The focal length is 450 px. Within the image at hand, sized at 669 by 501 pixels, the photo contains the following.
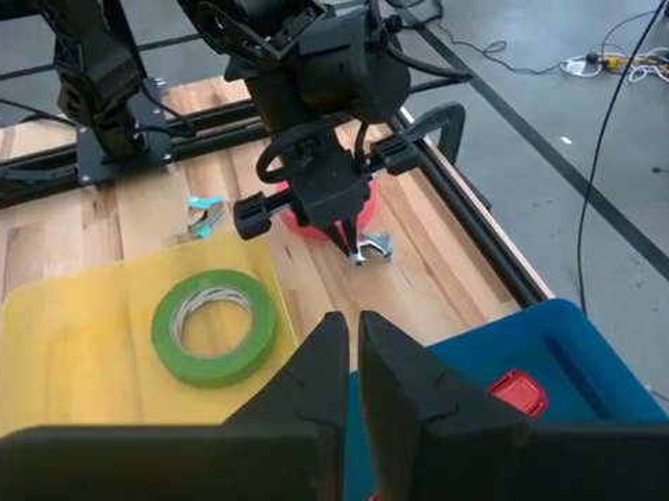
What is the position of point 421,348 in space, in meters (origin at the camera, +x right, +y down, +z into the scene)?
(0.016, 0.018, 0.085)

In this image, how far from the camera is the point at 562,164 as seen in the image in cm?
185.2

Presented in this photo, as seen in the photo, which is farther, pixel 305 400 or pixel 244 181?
pixel 244 181

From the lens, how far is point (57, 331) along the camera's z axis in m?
0.451

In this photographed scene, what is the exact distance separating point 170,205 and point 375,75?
0.350 m

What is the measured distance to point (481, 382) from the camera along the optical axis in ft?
1.397

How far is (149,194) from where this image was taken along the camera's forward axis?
58.1 centimetres

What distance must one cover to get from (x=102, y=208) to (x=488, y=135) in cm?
175.3

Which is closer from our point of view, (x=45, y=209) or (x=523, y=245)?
(x=45, y=209)

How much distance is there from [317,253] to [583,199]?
1.553m

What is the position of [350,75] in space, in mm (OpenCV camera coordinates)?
(11, -122, 317)

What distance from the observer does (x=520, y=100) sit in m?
2.117

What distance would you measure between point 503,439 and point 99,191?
641mm

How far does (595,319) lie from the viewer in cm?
142.6

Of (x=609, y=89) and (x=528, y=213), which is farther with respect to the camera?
(x=609, y=89)

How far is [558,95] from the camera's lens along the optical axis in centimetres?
214.1

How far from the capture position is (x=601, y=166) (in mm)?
1845
